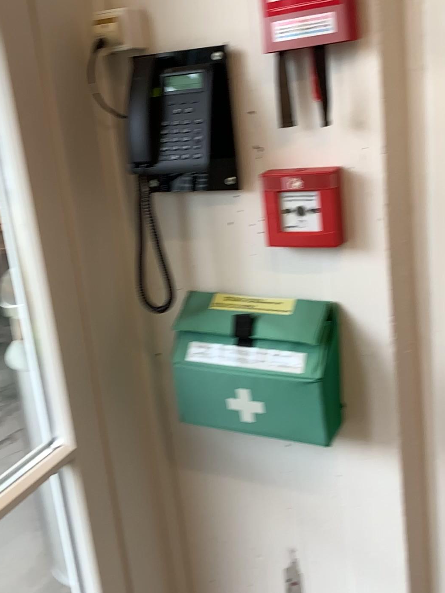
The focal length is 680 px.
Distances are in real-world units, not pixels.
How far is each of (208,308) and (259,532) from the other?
53 centimetres

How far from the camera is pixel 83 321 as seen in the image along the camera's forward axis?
4.23ft

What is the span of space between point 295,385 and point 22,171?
60 centimetres

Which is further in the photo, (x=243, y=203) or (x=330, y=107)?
(x=243, y=203)

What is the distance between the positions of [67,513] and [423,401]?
72 centimetres

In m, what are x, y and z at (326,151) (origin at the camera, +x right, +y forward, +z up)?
(0.18, 1.14, 0.24)

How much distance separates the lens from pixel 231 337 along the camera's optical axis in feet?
4.13

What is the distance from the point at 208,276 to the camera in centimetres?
133

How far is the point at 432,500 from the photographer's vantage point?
51.8 inches

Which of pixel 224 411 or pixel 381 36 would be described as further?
pixel 224 411

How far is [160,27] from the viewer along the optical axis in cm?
120

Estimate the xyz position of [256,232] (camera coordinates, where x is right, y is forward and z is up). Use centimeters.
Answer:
(6, 124, 12)

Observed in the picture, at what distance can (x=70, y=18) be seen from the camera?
1190mm

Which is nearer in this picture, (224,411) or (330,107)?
(330,107)

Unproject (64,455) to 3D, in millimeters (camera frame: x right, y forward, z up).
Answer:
(-296, 1303, -298)

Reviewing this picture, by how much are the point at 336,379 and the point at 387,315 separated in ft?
0.52

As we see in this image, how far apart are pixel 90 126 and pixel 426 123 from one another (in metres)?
0.60

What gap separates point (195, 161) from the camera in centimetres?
116

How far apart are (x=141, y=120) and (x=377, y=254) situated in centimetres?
47

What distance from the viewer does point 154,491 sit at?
1.52 meters

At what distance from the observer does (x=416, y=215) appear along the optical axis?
1149 millimetres
